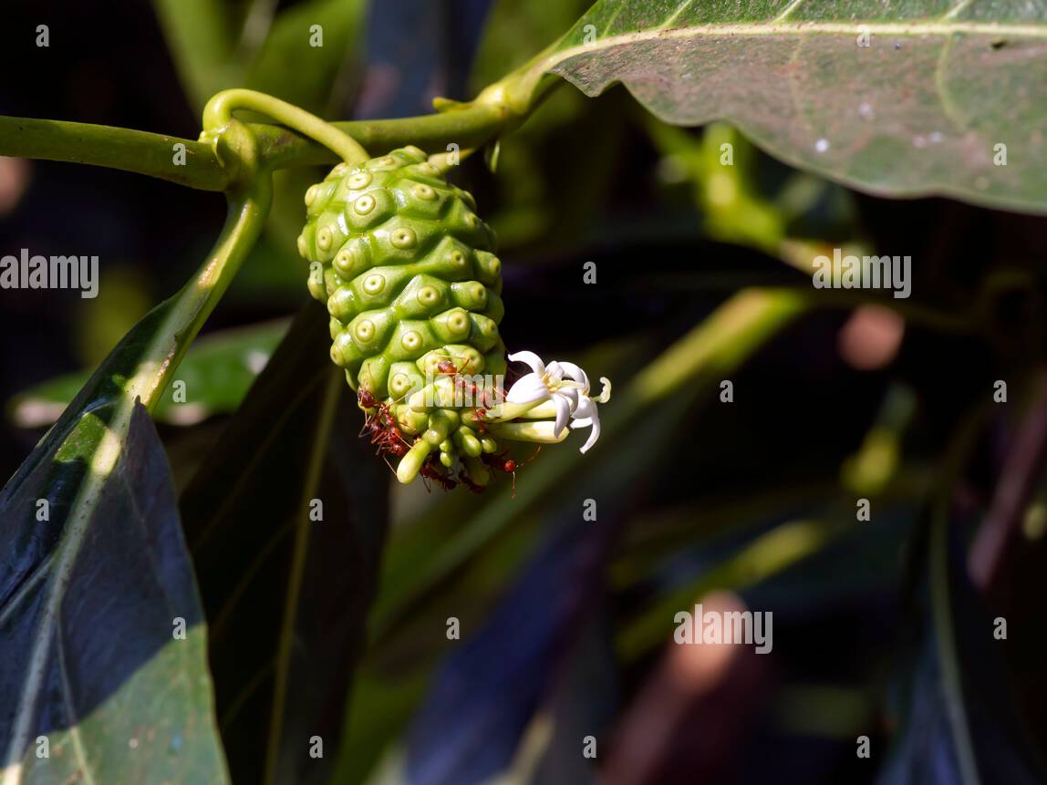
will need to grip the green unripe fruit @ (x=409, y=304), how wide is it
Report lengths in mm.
29

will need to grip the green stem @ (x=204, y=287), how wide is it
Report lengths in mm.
6

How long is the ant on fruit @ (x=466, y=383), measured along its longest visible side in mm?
10

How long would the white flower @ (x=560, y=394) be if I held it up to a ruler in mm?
20

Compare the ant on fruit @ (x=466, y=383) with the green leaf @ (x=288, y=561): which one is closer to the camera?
ant on fruit

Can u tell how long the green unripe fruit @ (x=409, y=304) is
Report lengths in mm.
55

